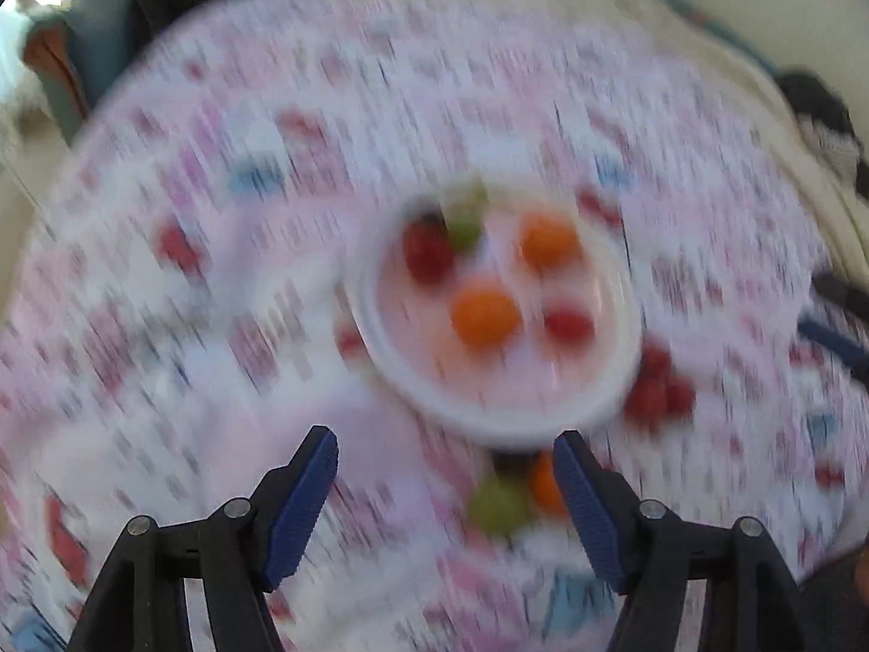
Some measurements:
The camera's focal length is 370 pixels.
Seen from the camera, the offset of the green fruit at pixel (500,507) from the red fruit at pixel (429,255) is 4 cm to the right, 13 cm down and 4 cm back.
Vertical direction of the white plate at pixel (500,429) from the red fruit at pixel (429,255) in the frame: down
